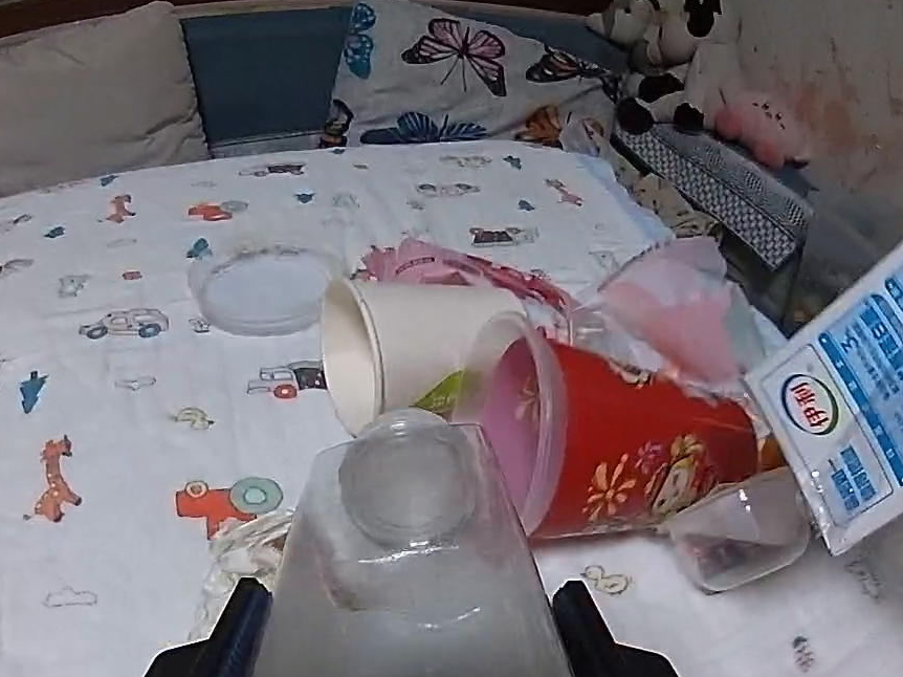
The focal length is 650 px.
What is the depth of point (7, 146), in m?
0.869
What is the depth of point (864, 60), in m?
0.843
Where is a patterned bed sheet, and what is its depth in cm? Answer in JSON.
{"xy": [44, 443], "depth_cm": 27.9}
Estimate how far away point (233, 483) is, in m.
0.271
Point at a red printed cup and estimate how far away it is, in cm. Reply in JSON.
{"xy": [597, 443], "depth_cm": 20.9}
